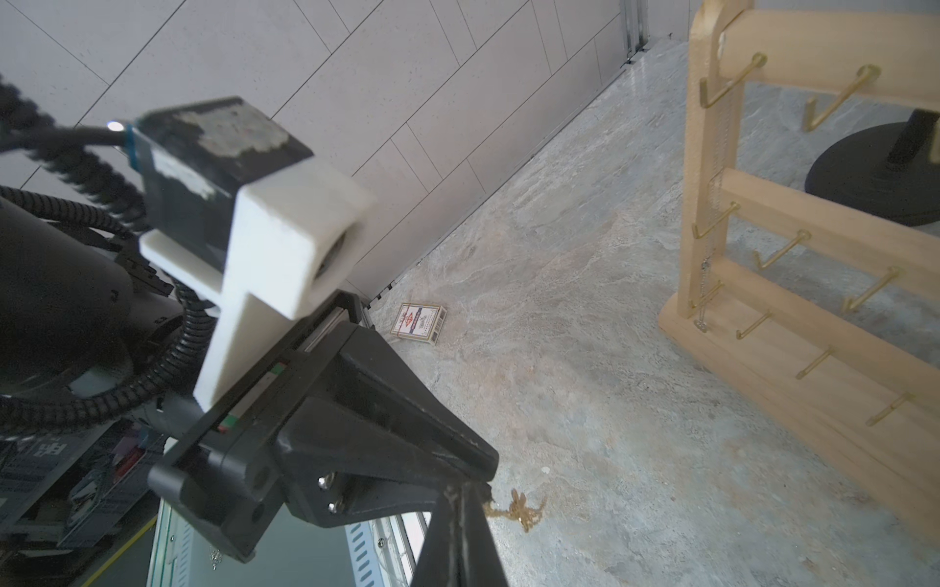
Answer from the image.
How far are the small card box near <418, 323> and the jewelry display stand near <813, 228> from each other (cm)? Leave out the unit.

46.1

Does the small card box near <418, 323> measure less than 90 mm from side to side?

yep

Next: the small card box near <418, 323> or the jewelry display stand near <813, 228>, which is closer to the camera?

jewelry display stand

